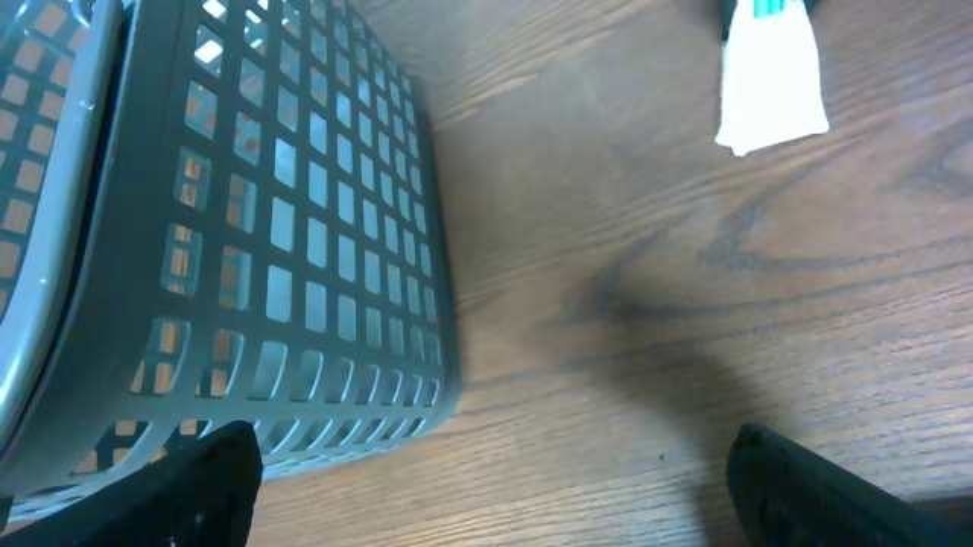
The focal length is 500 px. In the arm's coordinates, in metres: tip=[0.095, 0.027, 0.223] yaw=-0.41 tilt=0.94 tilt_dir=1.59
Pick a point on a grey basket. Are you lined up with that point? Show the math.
Grey basket: pixel (237, 298)
Going straight down, the gripper lands at: (685, 459)
Offset right in the picture ≈ -0.133 m
Offset up in the picture ≈ 0.059 m
Picture right, in the arm's axes = (cos(yaw), sin(yaw)) = (cos(-0.41), sin(-0.41)) = (0.917, -0.399)
Picture up, in the arm's axes = (-sin(yaw), cos(yaw)) = (0.399, 0.917)
Move = offset right · picture right + offset up · picture up = -0.133 · (0.917, -0.399) + 0.059 · (0.399, 0.917) = (-0.098, 0.107) m
New position = tip + move = (0.095, 0.027) + (-0.098, 0.107) = (-0.003, 0.134) m
Distance to move = √((-0.098)² + 0.107²) = 0.145 m
Lined up (within 0.02 m)? 0.145 ≥ 0.02, so no
